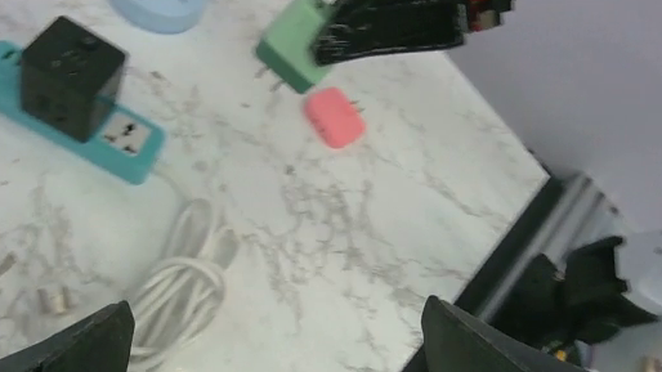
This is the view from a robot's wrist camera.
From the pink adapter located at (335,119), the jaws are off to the left as seen in the photo.
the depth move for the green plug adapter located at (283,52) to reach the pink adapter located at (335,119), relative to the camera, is farther
